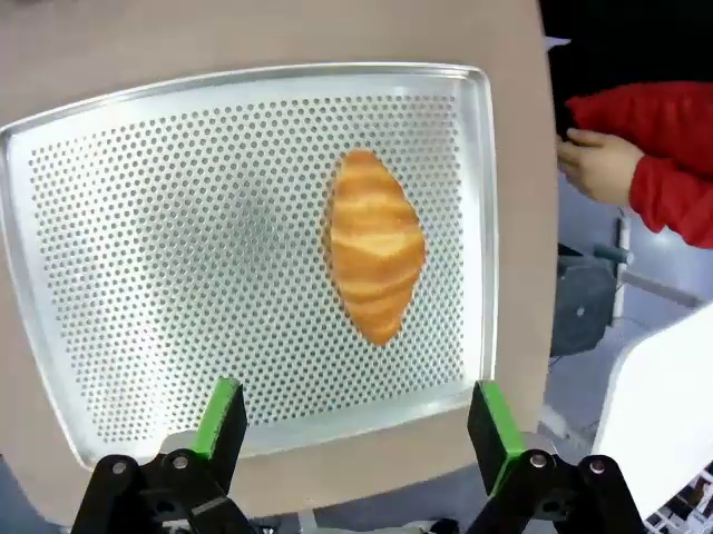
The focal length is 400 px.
the golden croissant physical width:
7.1 cm
the perforated metal tray z distance from camera:
27.2 cm
the golden croissant estimated length:
14.3 cm
straight-line distance the golden croissant at pixel (375, 246) to the perforated metal tray at pixel (168, 223):
15.2 cm
